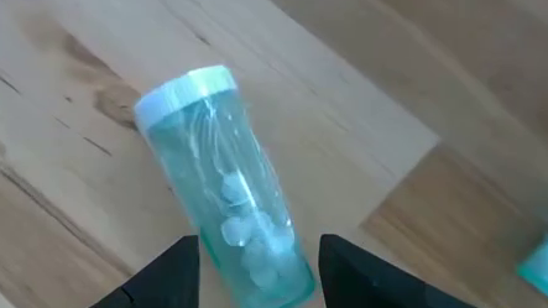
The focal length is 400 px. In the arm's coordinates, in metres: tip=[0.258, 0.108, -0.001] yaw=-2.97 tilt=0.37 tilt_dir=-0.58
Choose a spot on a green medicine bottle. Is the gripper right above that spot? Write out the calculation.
Green medicine bottle: at (226, 243)
Going straight down, the gripper lands at: (267, 249)
Gap right in the picture ≈ -0.011 m
Gap up in the picture ≈ 0.002 m
Picture right, in the arm's axes = (cos(yaw), sin(yaw)) = (cos(-2.97), sin(-2.97)) = (-0.985, -0.171)
Picture up, in the arm's axes = (-sin(yaw), cos(yaw)) = (0.171, -0.985)
Move = gap right × picture right + gap up × picture up = -0.011 × (-0.985, -0.171) + 0.002 × (0.171, -0.985) = (0.011, 0.000) m
Goal = tip + move = (0.258, 0.108) + (0.011, 0.000) = (0.269, 0.108) m
Length of the move = √(0.011² + 0.000²) = 0.011 m
Lined up (within 0.02 m)? 0.011 < 0.02, so yes
